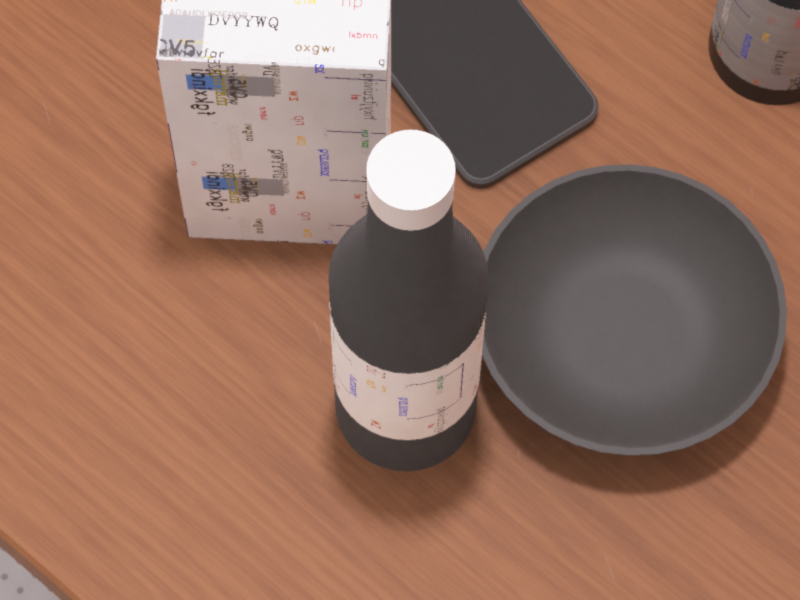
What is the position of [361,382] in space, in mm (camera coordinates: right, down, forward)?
(-15, 32, 978)

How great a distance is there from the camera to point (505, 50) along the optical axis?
1127 millimetres

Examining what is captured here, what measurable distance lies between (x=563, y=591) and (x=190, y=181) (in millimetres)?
229

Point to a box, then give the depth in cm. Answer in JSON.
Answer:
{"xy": [274, 113], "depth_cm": 98.4}

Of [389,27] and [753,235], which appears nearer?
[389,27]

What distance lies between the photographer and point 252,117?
3.243 feet

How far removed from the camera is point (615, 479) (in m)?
1.058

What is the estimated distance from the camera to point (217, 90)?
3.177 feet

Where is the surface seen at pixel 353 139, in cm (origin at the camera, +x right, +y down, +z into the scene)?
(-1.8, -6.4, 100.2)

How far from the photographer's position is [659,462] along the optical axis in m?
1.061

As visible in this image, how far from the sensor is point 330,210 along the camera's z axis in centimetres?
106.6

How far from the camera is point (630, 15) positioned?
3.751 feet

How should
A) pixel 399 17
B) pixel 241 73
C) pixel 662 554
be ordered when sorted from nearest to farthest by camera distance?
pixel 241 73 < pixel 662 554 < pixel 399 17

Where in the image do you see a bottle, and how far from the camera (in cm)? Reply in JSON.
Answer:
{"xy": [407, 311], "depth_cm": 91.5}

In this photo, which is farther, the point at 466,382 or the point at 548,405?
the point at 548,405

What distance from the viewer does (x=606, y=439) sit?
104.6cm

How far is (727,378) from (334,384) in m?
0.167

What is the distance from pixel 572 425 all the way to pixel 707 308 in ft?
0.274

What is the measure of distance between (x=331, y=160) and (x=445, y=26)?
0.138 metres
